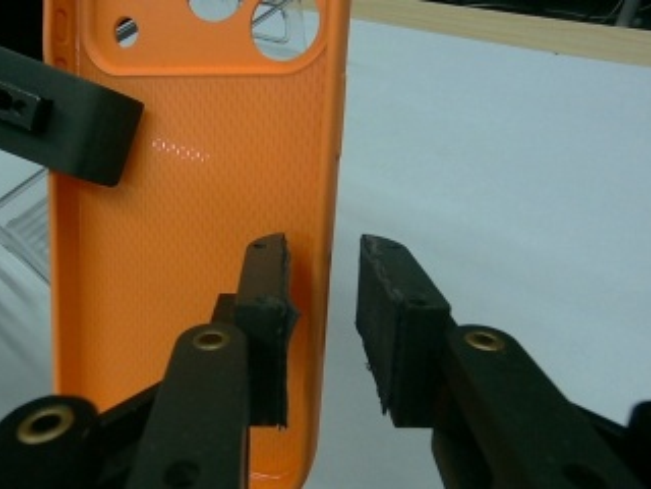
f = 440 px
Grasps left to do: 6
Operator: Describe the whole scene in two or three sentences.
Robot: A black two-jaw gripper reaches in from the bottom of the view, with its jaws open around the right edge of an orange phone case. Another black object overlaps the case on the left. A plain, pale surface fills most of the right side, with a light wood-coloured edge along the top.
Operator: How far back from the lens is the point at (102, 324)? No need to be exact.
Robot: around 4 in
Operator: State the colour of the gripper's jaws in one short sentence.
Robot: The gripper's jaws are black.
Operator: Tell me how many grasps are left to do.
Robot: 6 grasps left.
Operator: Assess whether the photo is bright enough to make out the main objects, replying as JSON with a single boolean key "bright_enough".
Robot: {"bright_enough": true}
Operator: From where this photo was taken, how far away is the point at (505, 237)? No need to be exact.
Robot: around 10 in
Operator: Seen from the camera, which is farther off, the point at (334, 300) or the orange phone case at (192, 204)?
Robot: the point at (334, 300)
